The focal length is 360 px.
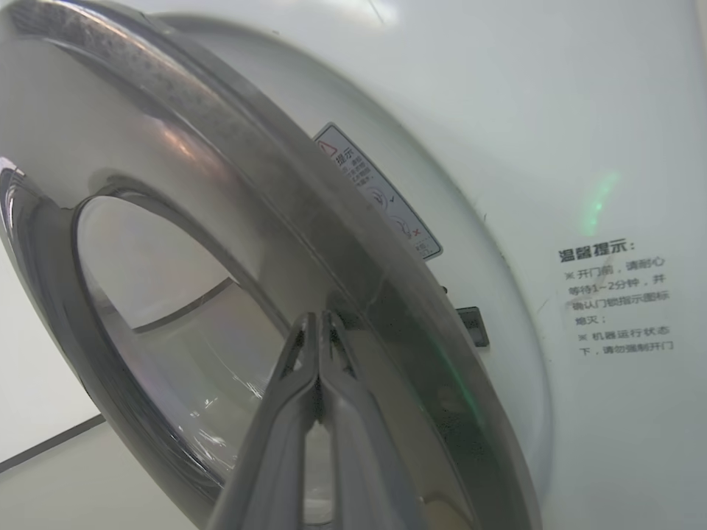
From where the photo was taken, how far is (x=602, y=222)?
0.109 metres

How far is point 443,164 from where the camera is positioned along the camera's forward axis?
0.122m

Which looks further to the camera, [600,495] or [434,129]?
[600,495]

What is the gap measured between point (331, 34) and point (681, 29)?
0.289 feet

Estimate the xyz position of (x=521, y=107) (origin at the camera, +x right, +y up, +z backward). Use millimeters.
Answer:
(46, 44, -105)

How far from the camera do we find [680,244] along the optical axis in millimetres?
103

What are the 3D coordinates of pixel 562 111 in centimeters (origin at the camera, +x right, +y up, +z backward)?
(5.5, 4.1, -10.1)

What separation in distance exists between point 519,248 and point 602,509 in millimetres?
112

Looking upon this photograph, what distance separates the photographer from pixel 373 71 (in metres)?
0.115

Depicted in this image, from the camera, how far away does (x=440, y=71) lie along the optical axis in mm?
109

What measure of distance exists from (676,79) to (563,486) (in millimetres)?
146

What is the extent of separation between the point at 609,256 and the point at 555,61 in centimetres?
5.6

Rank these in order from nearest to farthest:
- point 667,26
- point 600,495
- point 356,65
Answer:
point 667,26, point 356,65, point 600,495

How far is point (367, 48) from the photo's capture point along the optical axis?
11.3cm

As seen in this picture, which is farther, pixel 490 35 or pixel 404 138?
pixel 404 138

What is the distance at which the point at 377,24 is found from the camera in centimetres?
10.9

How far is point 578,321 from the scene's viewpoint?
122 millimetres

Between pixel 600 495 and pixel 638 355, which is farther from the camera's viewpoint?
pixel 600 495

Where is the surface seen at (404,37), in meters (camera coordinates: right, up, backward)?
(0.015, 0.067, -0.108)

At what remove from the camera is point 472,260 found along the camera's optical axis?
0.134 m

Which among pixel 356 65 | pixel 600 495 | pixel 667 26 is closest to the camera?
pixel 667 26

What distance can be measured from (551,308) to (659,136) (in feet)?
0.181
